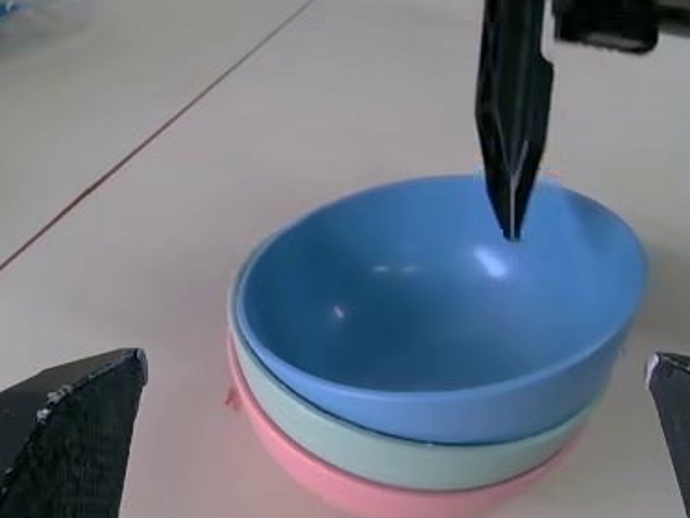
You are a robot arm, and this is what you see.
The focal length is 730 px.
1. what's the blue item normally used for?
Holding or serving food
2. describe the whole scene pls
Three nested bowls sit on an off-white surface, with a blue one on top, a pale green one in the middle and a pink one at the bottom. A black pointed part reaches down from above over the blue bowl, and dark gripper fingers show at the lower left and right edges. A thin dark reddish line runs diagonally across the surface at the upper left.
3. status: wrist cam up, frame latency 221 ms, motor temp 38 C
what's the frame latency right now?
The frame latency is 221 ms.
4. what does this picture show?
A stack of three bowls, blue on top, then pale green, then pink, on a light surface with black gripper parts around it.
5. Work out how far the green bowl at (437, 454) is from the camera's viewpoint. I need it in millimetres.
192 millimeters
